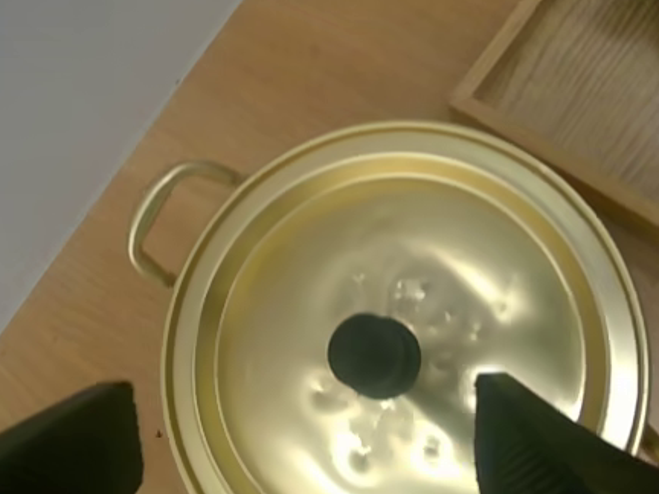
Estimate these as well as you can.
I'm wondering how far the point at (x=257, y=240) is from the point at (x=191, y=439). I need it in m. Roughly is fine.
Roughly 0.08 m
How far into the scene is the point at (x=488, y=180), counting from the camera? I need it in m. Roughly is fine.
Roughly 0.21 m
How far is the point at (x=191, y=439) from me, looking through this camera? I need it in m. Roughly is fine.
Roughly 0.22 m
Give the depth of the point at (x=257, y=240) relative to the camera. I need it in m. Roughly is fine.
Roughly 0.23 m
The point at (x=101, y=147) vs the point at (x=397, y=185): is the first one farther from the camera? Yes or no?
Yes
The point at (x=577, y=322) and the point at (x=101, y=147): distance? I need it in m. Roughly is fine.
Roughly 0.26 m
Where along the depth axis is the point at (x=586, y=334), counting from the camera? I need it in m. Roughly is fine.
Roughly 0.19 m
